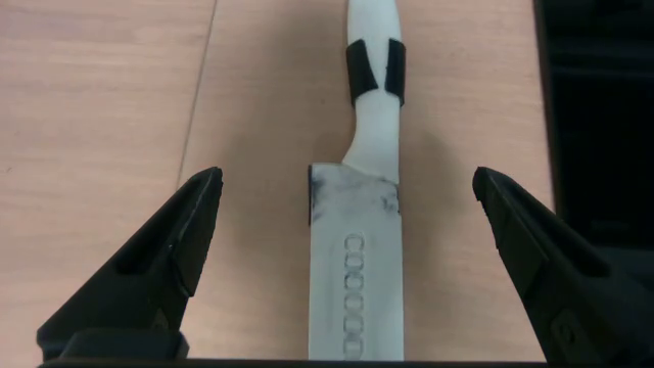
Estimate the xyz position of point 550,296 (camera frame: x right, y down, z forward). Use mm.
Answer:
(57, 29, 83)

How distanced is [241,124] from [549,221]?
5.98 inches

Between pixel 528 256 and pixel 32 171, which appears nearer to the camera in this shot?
pixel 528 256

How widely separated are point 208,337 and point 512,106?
0.655ft

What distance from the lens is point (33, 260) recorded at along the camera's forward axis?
0.169 m

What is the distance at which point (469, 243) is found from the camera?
0.166 meters

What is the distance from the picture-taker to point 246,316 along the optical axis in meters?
0.159

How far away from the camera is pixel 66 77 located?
0.200 metres

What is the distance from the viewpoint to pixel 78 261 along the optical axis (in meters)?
0.168

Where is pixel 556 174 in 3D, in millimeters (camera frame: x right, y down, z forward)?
(123, -4, 174)

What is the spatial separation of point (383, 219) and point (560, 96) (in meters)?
0.126

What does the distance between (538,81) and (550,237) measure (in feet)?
0.467

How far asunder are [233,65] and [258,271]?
12.1 centimetres

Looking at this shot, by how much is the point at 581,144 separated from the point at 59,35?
31.2cm

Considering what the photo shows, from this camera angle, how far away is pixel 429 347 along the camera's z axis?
0.504ft

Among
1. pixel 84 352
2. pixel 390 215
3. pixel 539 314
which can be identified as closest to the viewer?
pixel 84 352

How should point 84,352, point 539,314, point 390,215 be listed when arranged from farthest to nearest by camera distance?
point 390,215 > point 539,314 > point 84,352

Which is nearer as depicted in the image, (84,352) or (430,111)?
(84,352)

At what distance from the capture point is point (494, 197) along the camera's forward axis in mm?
112

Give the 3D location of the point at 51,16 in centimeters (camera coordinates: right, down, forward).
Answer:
(-17.1, -10.4, 21.4)

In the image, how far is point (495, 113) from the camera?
0.186 metres

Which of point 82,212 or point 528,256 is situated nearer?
point 528,256

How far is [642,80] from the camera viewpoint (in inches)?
7.37
